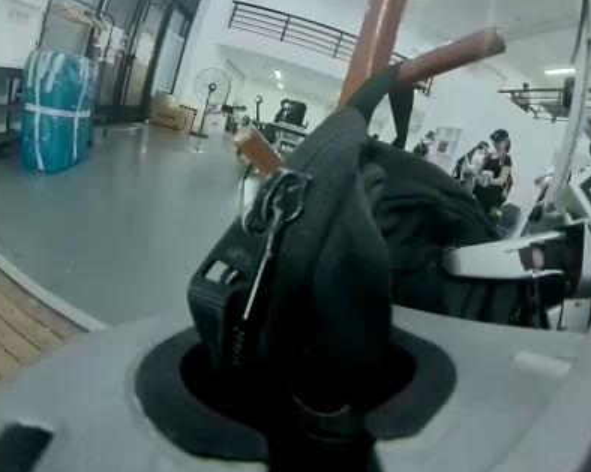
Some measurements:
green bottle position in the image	not in view
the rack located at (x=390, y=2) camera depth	0.4 feet
